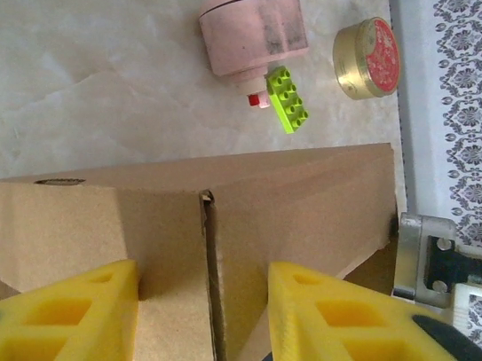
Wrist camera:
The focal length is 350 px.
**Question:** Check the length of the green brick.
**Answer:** 65 millimetres

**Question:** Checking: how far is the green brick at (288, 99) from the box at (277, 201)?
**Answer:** 274 millimetres

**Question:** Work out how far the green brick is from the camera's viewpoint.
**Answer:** 356 millimetres

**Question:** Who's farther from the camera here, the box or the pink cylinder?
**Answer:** the pink cylinder

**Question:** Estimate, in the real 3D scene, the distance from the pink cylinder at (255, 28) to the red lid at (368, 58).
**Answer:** 214 millimetres

